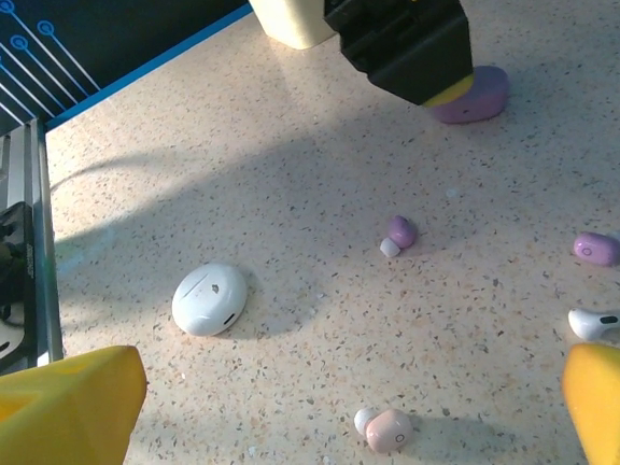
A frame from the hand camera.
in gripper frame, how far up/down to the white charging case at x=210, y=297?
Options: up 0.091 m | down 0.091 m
down 0.091 m
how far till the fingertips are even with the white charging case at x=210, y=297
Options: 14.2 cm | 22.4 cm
14.2 cm
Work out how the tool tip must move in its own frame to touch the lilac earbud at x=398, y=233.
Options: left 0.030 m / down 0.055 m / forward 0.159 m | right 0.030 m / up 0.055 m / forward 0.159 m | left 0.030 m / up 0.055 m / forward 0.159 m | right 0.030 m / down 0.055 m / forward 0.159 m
right 0.030 m / down 0.055 m / forward 0.159 m
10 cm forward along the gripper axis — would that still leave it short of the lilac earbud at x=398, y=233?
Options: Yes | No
Yes
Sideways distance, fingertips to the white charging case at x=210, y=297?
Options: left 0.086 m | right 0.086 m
left 0.086 m
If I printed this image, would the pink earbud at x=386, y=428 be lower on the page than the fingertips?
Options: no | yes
yes
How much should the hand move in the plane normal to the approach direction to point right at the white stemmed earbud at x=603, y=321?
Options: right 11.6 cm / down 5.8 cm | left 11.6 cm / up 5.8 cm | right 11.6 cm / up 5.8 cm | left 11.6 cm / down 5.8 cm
right 11.6 cm / down 5.8 cm
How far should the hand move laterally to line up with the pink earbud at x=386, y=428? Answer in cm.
right 1.7 cm
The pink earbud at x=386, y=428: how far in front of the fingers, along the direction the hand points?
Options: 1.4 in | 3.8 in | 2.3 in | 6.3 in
2.3 in
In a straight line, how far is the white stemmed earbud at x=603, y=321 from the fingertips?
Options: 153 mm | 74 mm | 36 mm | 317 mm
153 mm
